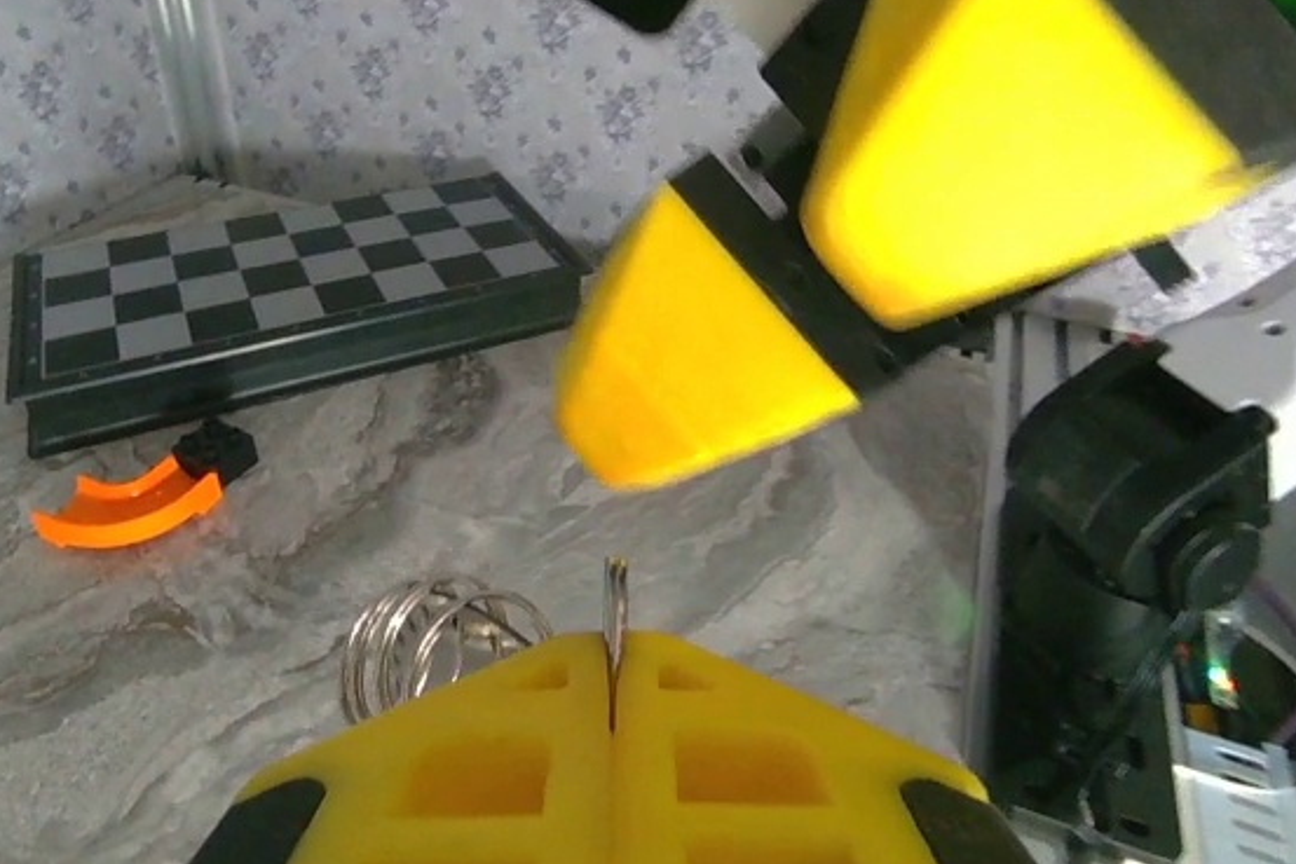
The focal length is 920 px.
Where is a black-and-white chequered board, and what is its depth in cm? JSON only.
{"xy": [153, 300], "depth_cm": 58.1}
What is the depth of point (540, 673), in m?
0.081
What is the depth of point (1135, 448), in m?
0.337
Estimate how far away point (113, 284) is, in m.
0.596
